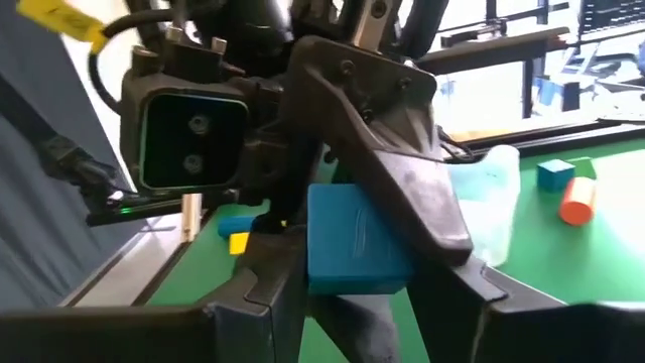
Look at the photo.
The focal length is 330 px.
If I'm looking through this camera, how far away is point (137, 254)? -> 227.9 centimetres.
From this vantage point, how far off is the block at (353, 247)? -> 9.4 centimetres.
closest to cam between point (566, 143) and point (88, 185)? -> Point (566, 143).
Quick one: depth of point (199, 104)? -> 13.5 centimetres.
Which is more close to camera, point (124, 120) or point (282, 332)? -> Point (282, 332).
Determine whether point (520, 92) is positioned at a distance of less than 150 centimetres from the camera. -> No.
Not the pixel distance, the real one: how far is point (566, 143) from point (282, 332)? -> 60.2 centimetres.
